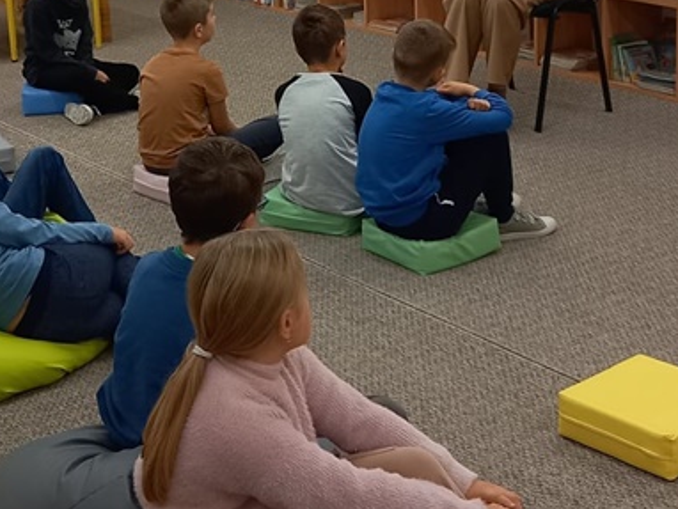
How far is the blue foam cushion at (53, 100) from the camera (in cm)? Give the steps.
Edge pixels: (21, 89), (80, 101)
True size ≈ 26.4 cm
Size in the image = √((80 - 21)² + (101 - 89)²) = 60 px
Focal length ≈ 1410 px
Distance = focal length × true size / size in the image = 1410 × 26.4 / 60 = 620.4 cm
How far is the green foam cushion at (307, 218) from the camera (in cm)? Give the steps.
Edge pixels: (263, 198), (359, 233)
True size ≈ 32.9 cm
Size in the image = √((359 - 263)² + (233 - 198)²) = 102 px
Distance = focal length × true size / size in the image = 1410 × 32.9 / 102 = 454.8 cm
